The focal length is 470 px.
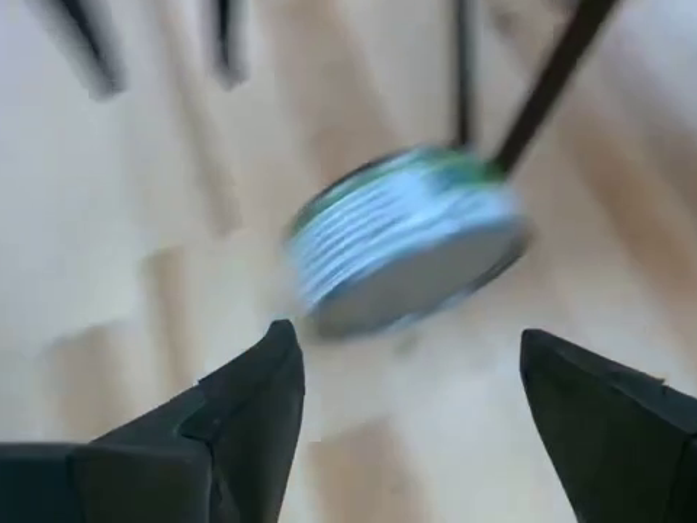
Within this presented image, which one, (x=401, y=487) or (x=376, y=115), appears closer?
(x=401, y=487)

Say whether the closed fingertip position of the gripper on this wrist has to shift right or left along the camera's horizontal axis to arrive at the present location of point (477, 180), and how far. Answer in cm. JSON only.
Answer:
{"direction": "right", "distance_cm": 2.4}

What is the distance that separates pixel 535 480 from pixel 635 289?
0.346 ft

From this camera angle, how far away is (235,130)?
247 millimetres

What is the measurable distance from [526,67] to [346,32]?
4.26 inches

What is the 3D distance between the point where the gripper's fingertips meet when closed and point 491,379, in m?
0.11

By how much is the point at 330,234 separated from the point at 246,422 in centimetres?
7.7

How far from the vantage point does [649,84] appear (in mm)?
275

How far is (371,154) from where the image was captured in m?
0.24

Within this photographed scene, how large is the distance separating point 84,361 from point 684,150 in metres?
0.32

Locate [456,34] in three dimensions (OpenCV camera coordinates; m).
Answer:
(0.066, -0.137, 0.282)

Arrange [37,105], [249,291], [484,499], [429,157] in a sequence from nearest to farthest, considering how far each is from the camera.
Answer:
[429,157]
[484,499]
[249,291]
[37,105]

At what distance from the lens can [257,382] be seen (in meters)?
0.08

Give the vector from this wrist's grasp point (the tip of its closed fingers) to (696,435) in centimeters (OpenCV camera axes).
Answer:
(2.7, 0.3, -5.1)

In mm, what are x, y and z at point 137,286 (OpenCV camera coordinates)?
(-92, 11, 211)

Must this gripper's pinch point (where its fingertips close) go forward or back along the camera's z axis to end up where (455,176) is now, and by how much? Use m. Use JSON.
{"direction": "forward", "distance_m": 0.037}

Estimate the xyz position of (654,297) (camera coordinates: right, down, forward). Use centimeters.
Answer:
(15.0, 1.7, 22.1)

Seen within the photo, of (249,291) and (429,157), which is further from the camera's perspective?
(249,291)

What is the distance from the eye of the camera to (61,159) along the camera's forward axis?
235 millimetres

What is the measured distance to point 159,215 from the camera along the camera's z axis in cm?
22.6

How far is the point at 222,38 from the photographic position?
0.552ft

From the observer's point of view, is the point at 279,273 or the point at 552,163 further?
the point at 552,163

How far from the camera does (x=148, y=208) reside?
8.93 inches

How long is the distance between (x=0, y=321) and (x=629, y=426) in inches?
9.07

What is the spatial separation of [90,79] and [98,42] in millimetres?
105

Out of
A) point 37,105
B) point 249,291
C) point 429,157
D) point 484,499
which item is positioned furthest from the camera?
point 37,105

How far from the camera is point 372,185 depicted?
14.2 cm
